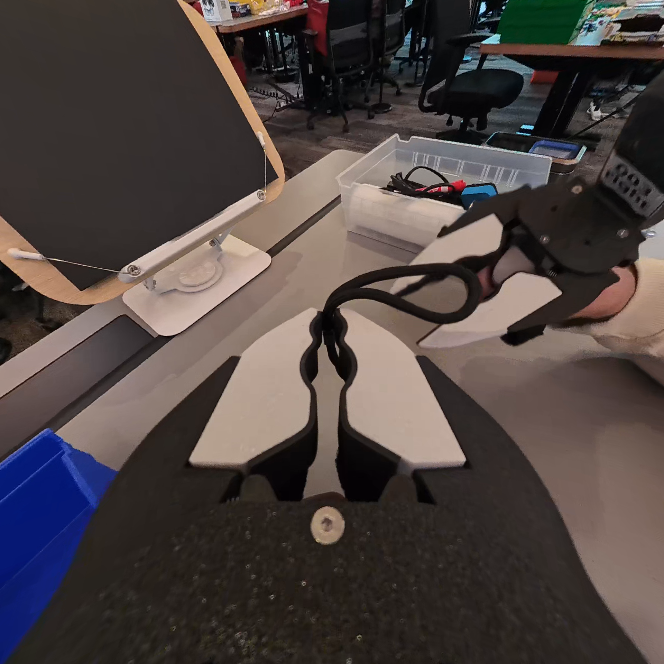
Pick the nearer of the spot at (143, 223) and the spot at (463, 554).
The spot at (463, 554).

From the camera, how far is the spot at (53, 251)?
Approximately 26.8 cm.

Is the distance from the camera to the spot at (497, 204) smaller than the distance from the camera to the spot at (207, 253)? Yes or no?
Yes.

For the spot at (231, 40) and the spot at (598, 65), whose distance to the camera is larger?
The spot at (231, 40).

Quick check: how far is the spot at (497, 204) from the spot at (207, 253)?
Approximately 48.5 cm.

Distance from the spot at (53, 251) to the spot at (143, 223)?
Approximately 8.4 cm.

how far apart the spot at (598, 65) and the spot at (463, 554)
Approximately 186.0 cm.

